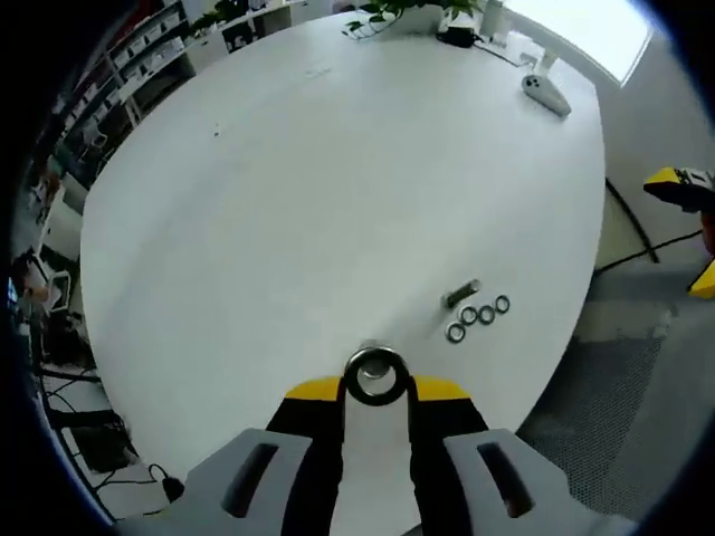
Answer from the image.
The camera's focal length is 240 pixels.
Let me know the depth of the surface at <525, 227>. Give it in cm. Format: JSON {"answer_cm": 23.8}
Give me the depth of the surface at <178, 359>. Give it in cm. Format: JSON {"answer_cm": 19.6}
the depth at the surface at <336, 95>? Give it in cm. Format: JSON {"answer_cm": 30.9}
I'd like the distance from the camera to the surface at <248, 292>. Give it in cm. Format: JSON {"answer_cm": 21.9}
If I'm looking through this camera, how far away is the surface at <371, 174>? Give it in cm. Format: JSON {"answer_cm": 25.6}
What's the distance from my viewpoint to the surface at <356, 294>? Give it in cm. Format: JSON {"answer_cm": 21.8}
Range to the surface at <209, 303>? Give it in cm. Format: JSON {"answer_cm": 21.5}
